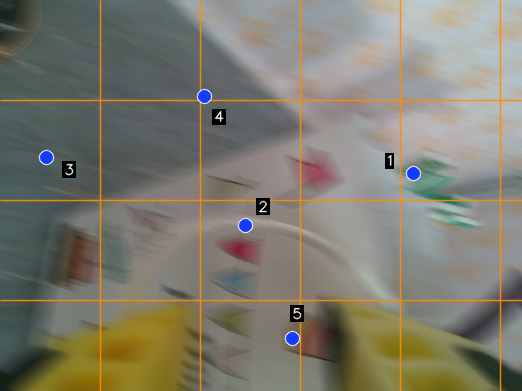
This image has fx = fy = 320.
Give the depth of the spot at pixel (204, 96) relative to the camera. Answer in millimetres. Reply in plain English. By my estimate, the spot at pixel (204, 96) is 451 mm from the camera.
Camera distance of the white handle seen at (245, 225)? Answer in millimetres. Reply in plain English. Seen from the camera, the white handle seen at (245, 225) lies at a depth of 120 mm.
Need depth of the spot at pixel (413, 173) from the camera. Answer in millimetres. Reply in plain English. Along the camera's viewing axis, the spot at pixel (413, 173) is 494 mm out.
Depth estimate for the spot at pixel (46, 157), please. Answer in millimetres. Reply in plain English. The spot at pixel (46, 157) has a depth from the camera of 290 mm.
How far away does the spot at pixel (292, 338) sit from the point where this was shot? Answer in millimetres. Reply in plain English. From the lens, the spot at pixel (292, 338) is about 109 mm away.
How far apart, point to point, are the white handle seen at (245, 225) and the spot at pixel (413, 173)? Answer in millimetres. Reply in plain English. The estimated distance from the spot at pixel (413, 173) to the white handle seen at (245, 225) is 449 mm.
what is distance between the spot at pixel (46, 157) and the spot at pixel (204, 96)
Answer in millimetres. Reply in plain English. The estimated distance from the spot at pixel (204, 96) to the spot at pixel (46, 157) is 225 mm.
